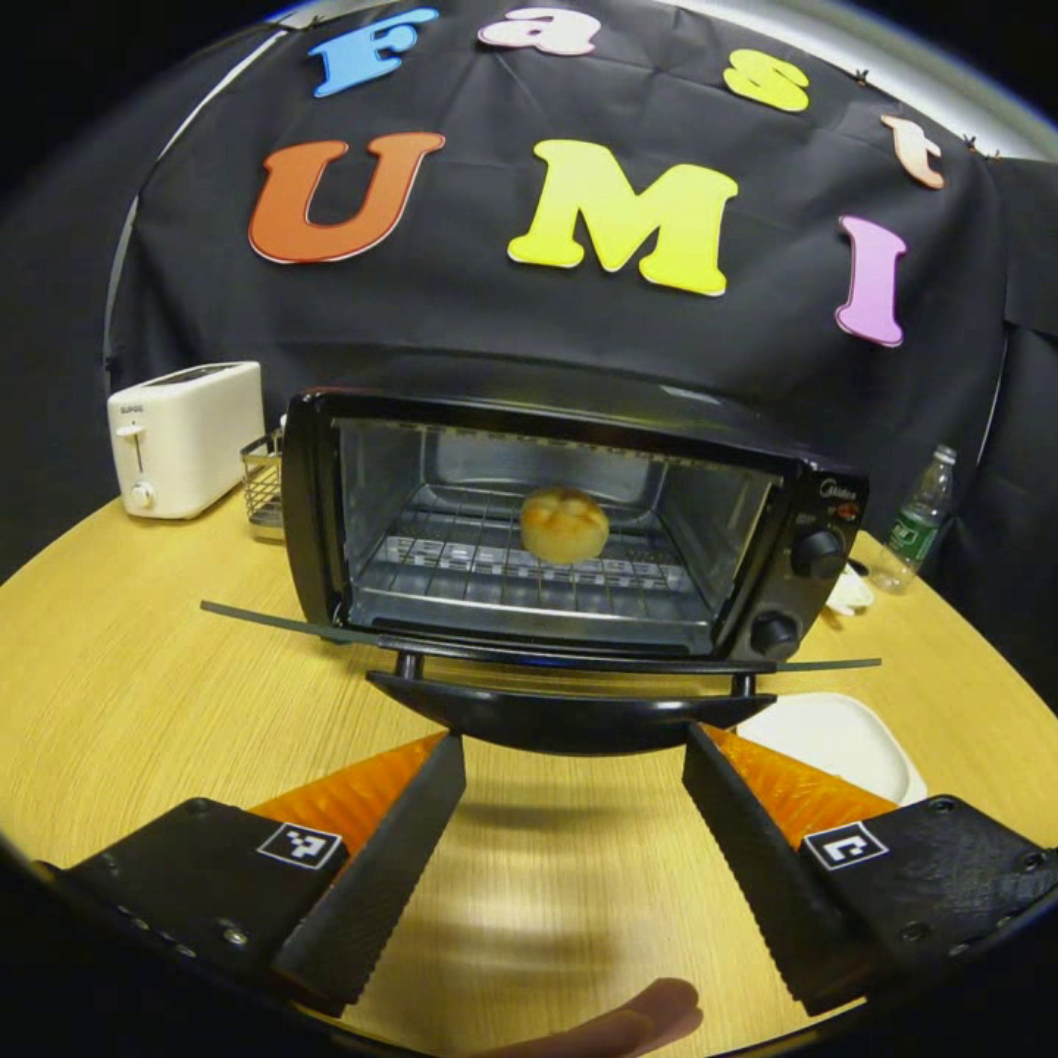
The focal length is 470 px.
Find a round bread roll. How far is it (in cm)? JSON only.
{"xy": [565, 523], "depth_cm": 31.9}
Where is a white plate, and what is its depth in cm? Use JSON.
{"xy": [819, 729], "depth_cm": 27.2}
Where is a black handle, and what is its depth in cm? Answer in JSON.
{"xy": [578, 725], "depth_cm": 13.0}
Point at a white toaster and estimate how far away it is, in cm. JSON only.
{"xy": [206, 406], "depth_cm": 34.1}
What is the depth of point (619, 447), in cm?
22.2
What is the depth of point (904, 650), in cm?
37.3
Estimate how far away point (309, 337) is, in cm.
53.0
